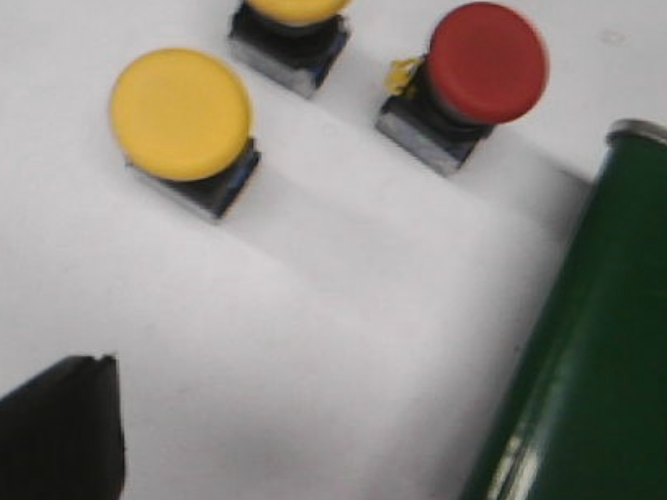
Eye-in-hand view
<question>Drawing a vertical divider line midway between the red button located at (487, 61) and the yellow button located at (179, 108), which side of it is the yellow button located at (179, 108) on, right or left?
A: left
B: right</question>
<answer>A</answer>
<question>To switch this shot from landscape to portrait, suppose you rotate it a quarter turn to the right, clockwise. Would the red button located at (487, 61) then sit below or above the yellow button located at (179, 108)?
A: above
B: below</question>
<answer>B</answer>
